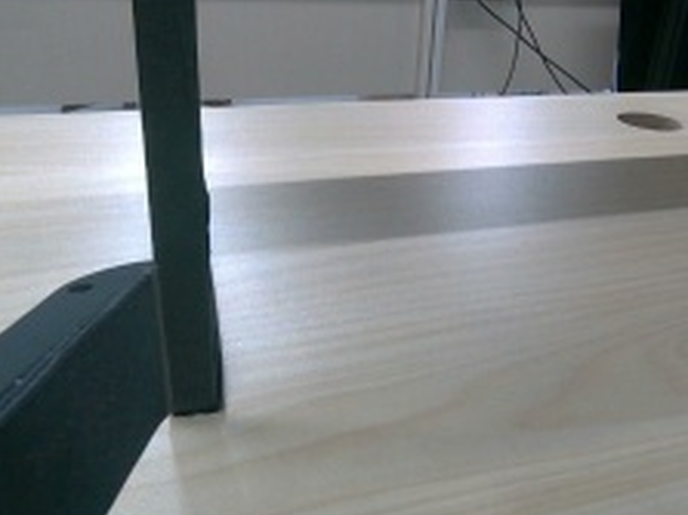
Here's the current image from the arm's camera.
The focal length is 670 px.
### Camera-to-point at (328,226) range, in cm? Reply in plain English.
Roughly 24.6 cm from the viewpoint.

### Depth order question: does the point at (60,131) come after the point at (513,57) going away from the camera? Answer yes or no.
No

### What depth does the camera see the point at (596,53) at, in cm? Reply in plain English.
I'd estimate 167.2 cm.

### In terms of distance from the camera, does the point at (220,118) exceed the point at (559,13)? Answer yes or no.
No

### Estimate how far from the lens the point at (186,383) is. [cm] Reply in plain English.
15.5 cm, roughly.

